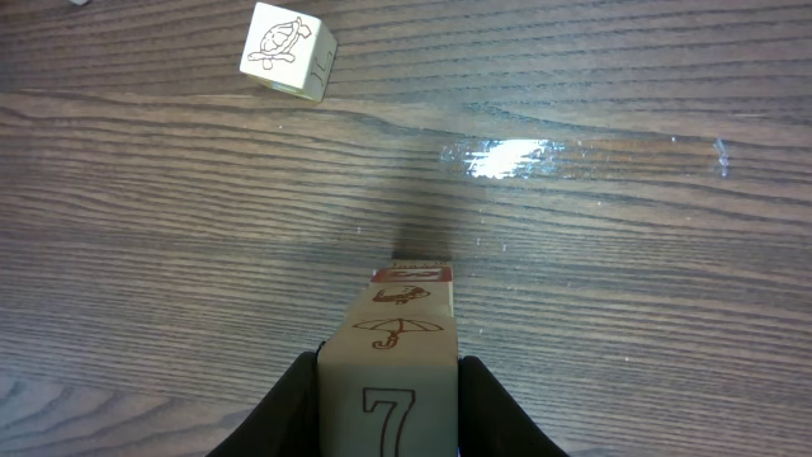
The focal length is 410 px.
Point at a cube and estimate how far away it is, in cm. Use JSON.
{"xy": [288, 52], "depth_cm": 17.5}
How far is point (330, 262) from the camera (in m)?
0.211
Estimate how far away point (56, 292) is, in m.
0.228
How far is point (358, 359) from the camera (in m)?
0.080
